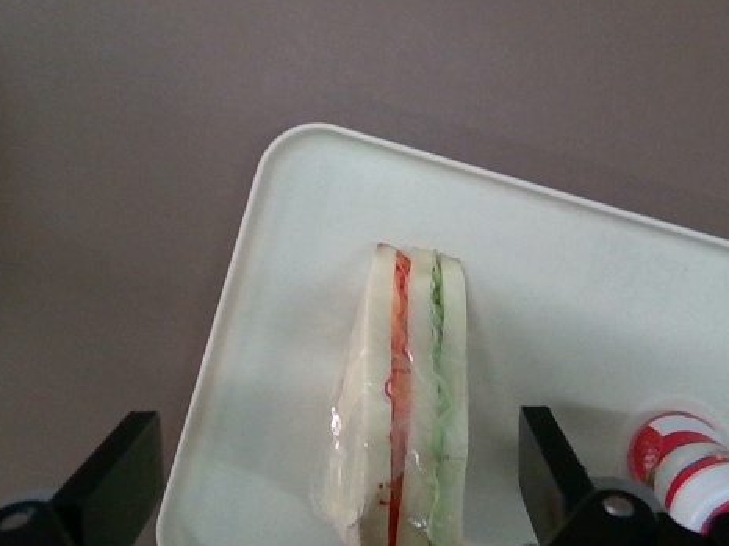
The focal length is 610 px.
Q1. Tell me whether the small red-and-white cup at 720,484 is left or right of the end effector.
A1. right

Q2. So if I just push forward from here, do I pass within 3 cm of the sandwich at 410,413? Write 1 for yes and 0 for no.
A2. 0

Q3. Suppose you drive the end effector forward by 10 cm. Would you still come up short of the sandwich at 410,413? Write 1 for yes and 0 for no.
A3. 0

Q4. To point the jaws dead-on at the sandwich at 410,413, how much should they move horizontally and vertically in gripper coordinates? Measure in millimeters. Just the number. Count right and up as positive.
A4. (25, -52)

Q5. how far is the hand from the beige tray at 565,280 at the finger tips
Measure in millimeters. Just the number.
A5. 181

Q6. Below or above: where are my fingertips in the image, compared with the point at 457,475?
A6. above

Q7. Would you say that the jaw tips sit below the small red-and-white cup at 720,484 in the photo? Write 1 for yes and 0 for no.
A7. 0

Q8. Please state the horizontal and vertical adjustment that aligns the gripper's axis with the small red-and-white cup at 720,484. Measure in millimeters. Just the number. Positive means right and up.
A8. (142, -69)

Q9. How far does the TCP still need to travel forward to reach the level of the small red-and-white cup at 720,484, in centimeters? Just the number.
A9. 5.6

